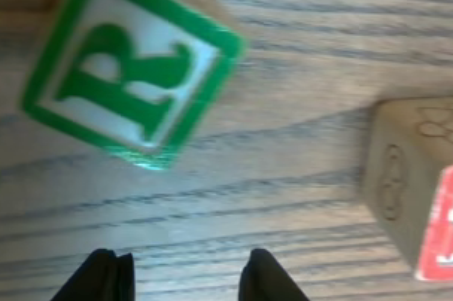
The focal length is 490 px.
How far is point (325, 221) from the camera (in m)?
0.14
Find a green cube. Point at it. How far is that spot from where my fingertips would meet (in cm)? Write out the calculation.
Where the fingertips would meet: pixel (165, 276), depth ≈ 9.5 cm
Green cube: pixel (140, 57), depth ≈ 8.0 cm
Ahead = object depth - fingertip depth = 8.0 - 9.5 = -1.5 cm
Right of the fingertips ≈ -0.4 cm
Down from the fingertips ≈ -4.2 cm
Straight-line distance = √(ahead² + right² + down²) = √((-1.5)² + (-0.4)² + (-4.2)²) = 4.5 cm
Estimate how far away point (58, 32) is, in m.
0.08
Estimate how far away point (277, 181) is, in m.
0.13
